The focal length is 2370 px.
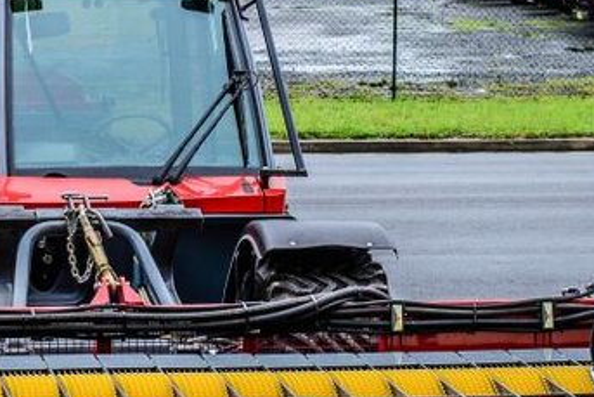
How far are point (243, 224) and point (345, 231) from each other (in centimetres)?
70

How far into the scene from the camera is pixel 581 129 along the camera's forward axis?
95.1 feet

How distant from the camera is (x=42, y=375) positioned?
880 centimetres

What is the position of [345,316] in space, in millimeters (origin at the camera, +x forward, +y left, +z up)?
(8796, -179, -436)

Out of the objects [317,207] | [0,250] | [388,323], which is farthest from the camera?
[317,207]

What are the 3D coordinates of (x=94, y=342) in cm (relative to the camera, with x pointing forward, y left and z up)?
(953, 82, -58)

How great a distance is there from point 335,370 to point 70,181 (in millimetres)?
2252

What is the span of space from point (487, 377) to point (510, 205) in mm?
12994

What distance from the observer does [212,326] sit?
8.66 m

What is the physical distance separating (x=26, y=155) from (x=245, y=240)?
1.27 metres

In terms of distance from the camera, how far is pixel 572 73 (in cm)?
3703

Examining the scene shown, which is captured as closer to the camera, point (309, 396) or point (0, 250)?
point (309, 396)

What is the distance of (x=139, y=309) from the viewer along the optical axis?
870 cm

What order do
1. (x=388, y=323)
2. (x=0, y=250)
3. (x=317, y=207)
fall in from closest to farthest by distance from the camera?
(x=388, y=323), (x=0, y=250), (x=317, y=207)

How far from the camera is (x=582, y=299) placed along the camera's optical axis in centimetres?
916

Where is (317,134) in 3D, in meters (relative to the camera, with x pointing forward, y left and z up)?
(28.44, -0.25, 0.77)

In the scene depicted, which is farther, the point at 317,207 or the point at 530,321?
the point at 317,207

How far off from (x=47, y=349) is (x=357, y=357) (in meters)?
1.26

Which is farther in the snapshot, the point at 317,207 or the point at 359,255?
the point at 317,207

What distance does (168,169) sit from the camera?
1091 cm

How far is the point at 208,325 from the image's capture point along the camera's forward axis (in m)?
8.65

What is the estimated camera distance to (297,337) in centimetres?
973

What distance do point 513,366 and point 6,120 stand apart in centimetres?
299
